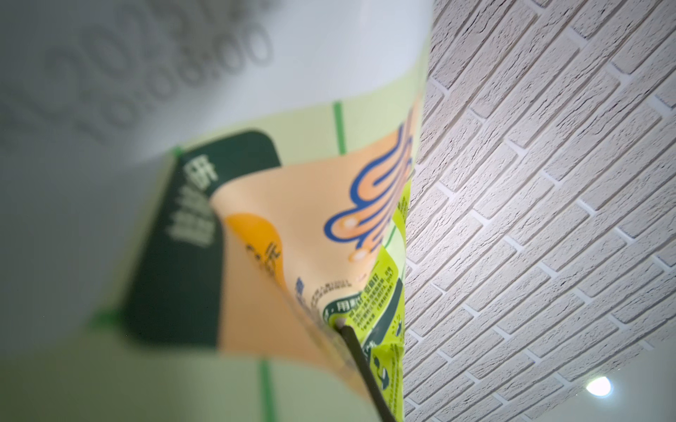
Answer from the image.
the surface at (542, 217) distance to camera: 50cm
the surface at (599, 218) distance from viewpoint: 48cm
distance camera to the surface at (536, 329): 56cm
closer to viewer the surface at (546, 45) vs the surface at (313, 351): the surface at (313, 351)
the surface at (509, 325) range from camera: 57cm
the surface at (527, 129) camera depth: 46cm
